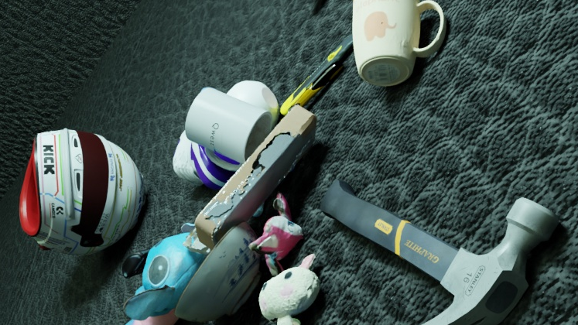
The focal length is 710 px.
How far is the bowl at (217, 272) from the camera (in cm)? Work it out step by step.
Opposite edges: (247, 224), (183, 319)
Real size parallel to the image plane ≈ 14.2 cm
Size in pixels = √((247 - 183)² + (319 - 224)²) = 115 px
Depth = focal length × real size / size in pixels = 710 × 14.2 / 115 = 87.7 cm
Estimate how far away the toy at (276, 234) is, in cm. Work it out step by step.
Opposite edges: (280, 193), (273, 276)
Real size parallel to the image plane ≈ 10.2 cm
Size in pixels = √((280 - 273)² + (276 - 193)²) = 83 px
Depth = focal length × real size / size in pixels = 710 × 10.2 / 83 = 87.3 cm
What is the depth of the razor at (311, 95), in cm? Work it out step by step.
Opposite edges: (280, 121), (340, 63)
Real size parallel to the image plane ≈ 12.0 cm
Size in pixels = √((340 - 280)² + (121 - 63)²) = 83 px
Depth = focal length × real size / size in pixels = 710 × 12.0 / 83 = 102.7 cm
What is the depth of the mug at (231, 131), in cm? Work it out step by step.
Opposite edges: (265, 85), (207, 155)
Real size parallel to the image plane ≈ 13.2 cm
Size in pixels = √((265 - 207)² + (155 - 85)²) = 91 px
Depth = focal length × real size / size in pixels = 710 × 13.2 / 91 = 103.0 cm
